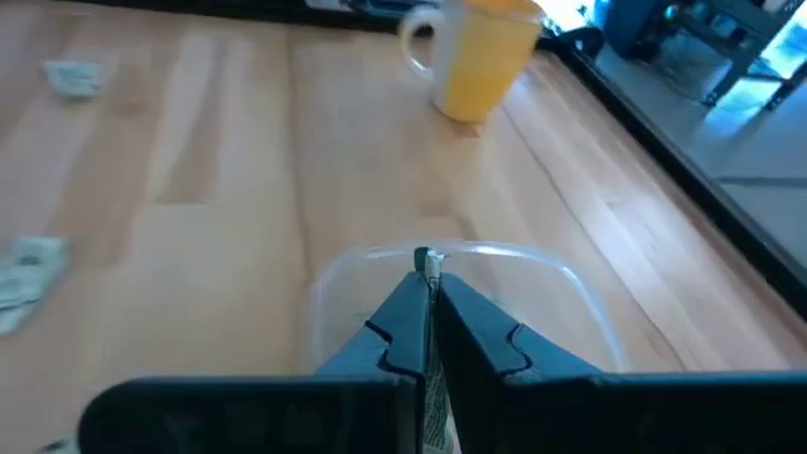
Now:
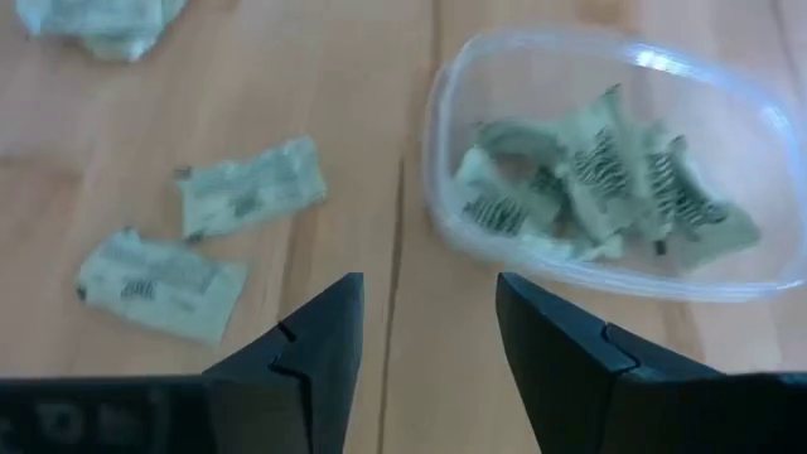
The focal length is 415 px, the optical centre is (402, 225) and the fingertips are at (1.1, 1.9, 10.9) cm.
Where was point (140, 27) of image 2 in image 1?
[14, 301]
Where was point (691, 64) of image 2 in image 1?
[510, 250]
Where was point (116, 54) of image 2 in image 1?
out of view
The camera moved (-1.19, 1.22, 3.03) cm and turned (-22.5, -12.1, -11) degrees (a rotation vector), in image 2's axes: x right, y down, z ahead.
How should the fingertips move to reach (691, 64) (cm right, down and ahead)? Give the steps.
Same point in image 1: (510, 250)
Lens distortion: too large to triangulate
Depth: about 16.6 cm
Right of the camera: about 11.8 cm
Down from the camera: about -6.5 cm
Offset = (right, down, depth) - fingertips = (11.8, -6.5, 16.6) - (1.1, 1.9, 10.9) = (10.7, -8.4, 5.7) cm
If I closed now, would that point be between the fingertips? no
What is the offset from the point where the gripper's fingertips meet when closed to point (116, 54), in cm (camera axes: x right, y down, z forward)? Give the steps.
Same point in image 1: out of view, so can't triangulate
Depth: about 17.9 cm
Right of the camera: about -12.5 cm
Down from the camera: about -7.5 cm
Offset = (right, down, depth) - fingertips = (-12.5, -7.5, 17.9) - (1.1, 1.9, 10.9) = (-13.6, -9.4, 7.0) cm
If I closed now, would that point be between the fingertips? no
